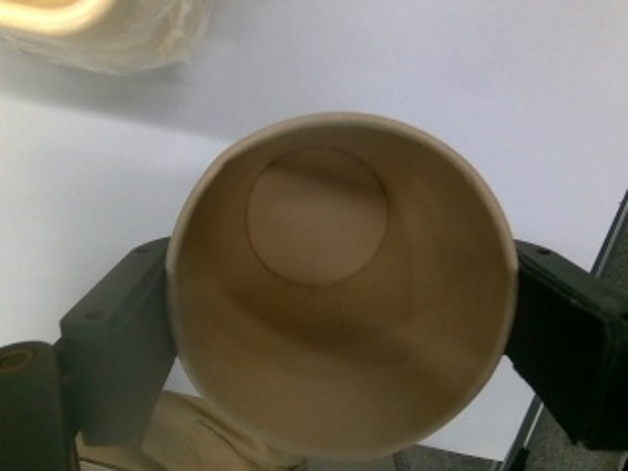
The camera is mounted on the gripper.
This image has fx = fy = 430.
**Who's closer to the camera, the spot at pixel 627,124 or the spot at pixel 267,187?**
The spot at pixel 267,187

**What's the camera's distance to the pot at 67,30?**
~0.14 meters

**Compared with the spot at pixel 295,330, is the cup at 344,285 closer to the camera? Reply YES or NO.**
NO

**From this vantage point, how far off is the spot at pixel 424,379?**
~0.10 meters

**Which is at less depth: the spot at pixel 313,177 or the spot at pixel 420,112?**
The spot at pixel 313,177

